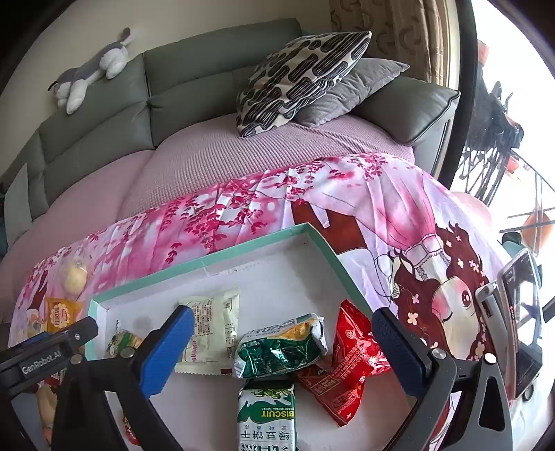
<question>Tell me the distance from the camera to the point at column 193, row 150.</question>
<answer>47.5 cm</answer>
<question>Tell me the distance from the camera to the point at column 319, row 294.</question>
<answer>20.1 cm</answer>
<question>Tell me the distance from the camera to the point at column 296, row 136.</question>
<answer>44.4 cm</answer>
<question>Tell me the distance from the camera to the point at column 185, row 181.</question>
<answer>38.9 cm</answer>
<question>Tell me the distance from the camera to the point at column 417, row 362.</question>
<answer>5.8 cm</answer>
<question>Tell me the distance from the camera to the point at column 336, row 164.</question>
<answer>35.7 cm</answer>
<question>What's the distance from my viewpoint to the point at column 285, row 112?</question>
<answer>44.4 cm</answer>
